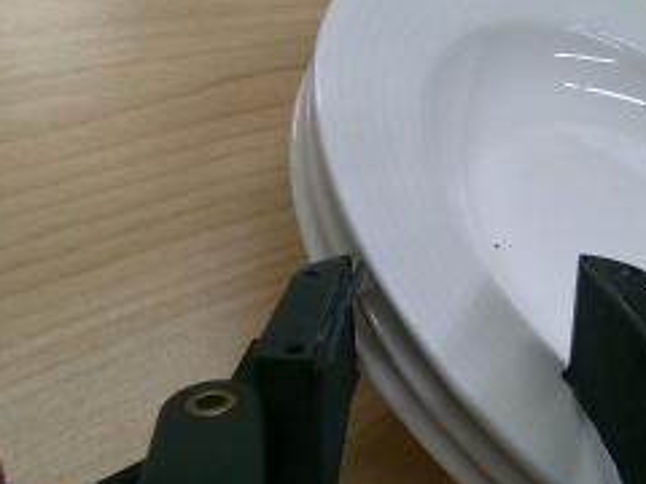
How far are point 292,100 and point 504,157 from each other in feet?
0.23

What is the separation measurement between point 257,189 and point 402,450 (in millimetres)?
82

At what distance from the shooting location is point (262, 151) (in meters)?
0.18

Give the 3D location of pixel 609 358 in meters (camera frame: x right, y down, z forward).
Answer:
(0.040, 0.016, 0.076)

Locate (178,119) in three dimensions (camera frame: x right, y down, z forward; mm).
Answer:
(-41, -35, 179)

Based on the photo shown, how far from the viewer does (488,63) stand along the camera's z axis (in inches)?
6.74

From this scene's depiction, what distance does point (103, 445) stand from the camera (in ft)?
0.40

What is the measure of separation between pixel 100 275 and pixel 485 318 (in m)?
0.09

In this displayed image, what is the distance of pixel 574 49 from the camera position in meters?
0.19

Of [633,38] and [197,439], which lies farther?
[633,38]

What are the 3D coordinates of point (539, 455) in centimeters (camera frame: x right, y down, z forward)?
(3.1, 3.1, 7.8)

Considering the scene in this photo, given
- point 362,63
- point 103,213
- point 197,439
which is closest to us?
point 197,439

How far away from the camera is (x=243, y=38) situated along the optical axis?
20.8 cm

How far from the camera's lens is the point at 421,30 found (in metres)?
0.15

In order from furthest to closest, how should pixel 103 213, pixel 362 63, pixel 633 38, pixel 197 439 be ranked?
pixel 633 38
pixel 103 213
pixel 362 63
pixel 197 439

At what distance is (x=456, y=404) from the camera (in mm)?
86

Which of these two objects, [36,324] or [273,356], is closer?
[273,356]

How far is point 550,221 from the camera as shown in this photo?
0.16 m

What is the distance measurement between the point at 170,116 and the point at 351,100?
83 mm

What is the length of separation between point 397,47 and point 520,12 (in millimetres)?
68

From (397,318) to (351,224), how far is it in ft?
0.06

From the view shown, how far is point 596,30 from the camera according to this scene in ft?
0.62
